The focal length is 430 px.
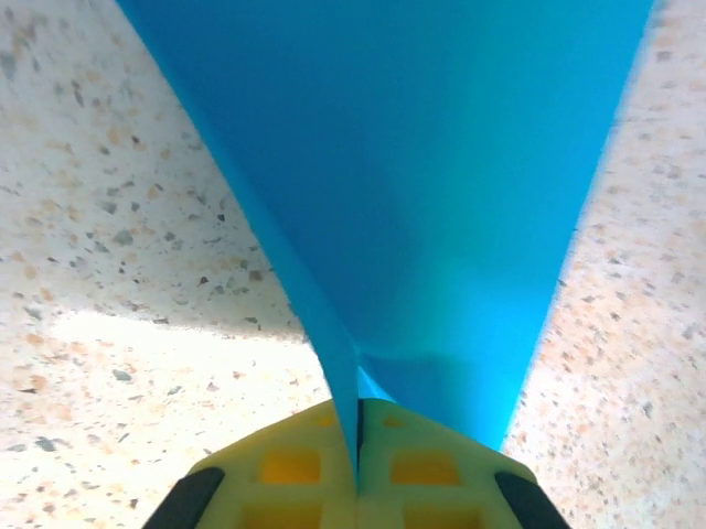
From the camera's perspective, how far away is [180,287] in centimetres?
9.8

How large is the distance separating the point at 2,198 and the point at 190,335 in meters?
0.05

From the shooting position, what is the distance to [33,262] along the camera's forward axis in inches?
3.49

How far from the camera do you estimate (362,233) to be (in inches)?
3.98

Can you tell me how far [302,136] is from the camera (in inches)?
3.55

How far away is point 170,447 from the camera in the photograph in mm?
114

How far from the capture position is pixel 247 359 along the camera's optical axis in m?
0.11

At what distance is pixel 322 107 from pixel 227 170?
2.4 cm

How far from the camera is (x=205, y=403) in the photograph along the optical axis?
0.11 m

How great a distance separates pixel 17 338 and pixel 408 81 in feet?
0.34

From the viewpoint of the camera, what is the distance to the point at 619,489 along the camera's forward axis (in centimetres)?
17.1

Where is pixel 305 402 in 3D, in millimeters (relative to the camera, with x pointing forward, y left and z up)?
(118, 13, -38)

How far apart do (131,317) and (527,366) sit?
4.39 inches

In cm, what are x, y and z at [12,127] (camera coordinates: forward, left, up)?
(7.9, 6.3, 2.5)

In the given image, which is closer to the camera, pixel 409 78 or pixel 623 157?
pixel 409 78

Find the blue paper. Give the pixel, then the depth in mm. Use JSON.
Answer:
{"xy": [441, 165], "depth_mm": 99}

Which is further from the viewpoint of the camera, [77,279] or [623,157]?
[623,157]

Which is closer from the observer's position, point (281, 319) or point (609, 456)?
point (281, 319)
